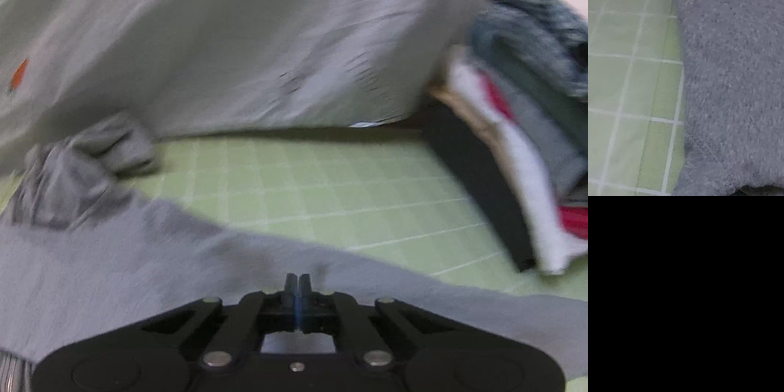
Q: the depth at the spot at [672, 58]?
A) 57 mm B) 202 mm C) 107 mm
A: B
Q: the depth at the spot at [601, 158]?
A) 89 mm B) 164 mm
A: B
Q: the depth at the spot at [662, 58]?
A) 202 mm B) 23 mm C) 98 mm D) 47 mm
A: A
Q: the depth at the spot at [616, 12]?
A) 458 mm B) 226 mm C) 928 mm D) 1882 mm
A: B
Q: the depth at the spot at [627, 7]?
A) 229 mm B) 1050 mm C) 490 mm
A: A
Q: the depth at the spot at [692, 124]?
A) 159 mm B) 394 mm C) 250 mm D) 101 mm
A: A
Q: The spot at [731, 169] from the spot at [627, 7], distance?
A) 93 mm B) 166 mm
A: B
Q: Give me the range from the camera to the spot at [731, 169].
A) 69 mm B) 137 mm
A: B
